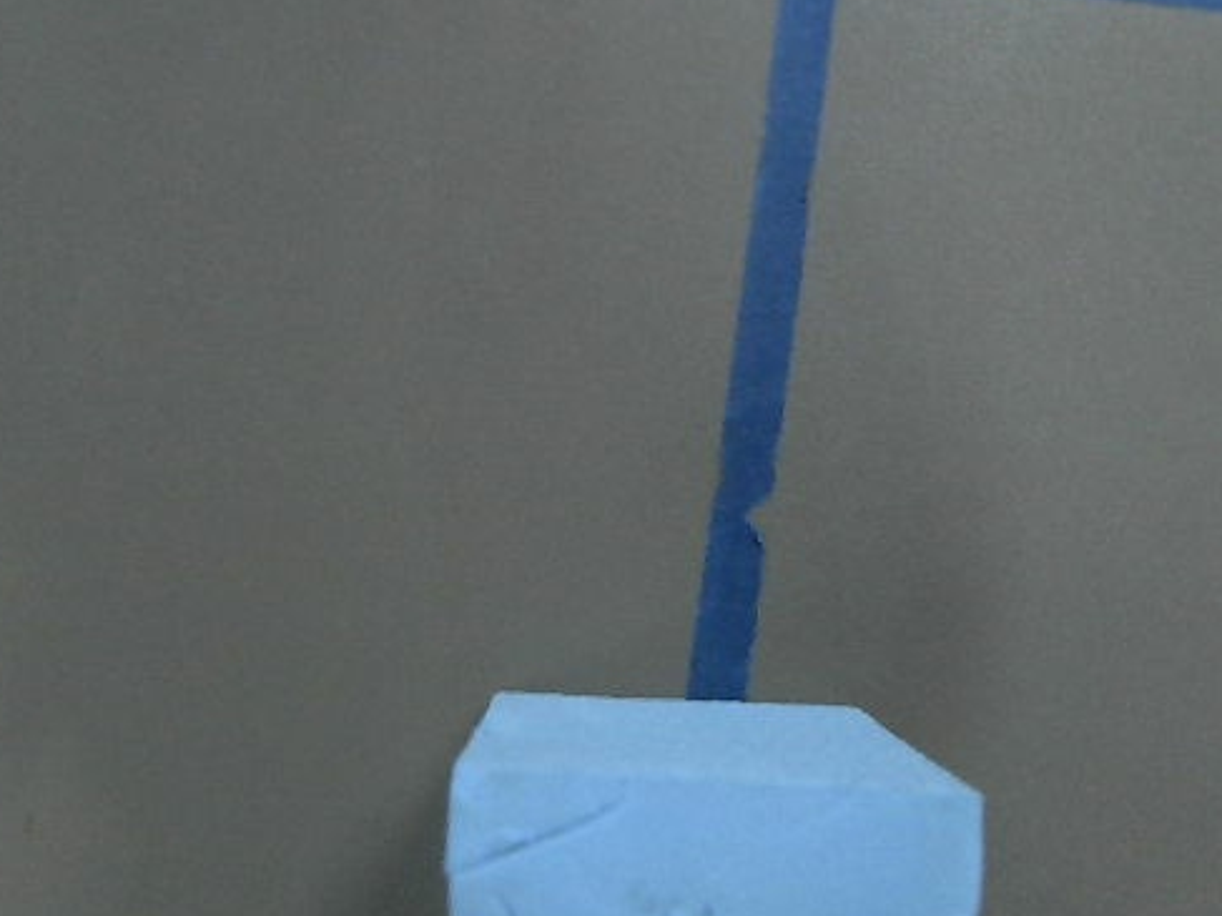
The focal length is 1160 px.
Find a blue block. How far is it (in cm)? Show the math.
Location: (633, 839)
Edges: (450, 838), (979, 838)
Apparent size = 979 - 450 = 529 px
Physical size ≈ 5.7 cm
Depth = focal length * physical size / apparent size = 1160 * 5.7 / 529 = 12.5 cm
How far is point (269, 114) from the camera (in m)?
0.206
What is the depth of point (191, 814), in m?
0.194
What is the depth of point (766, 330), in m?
0.201
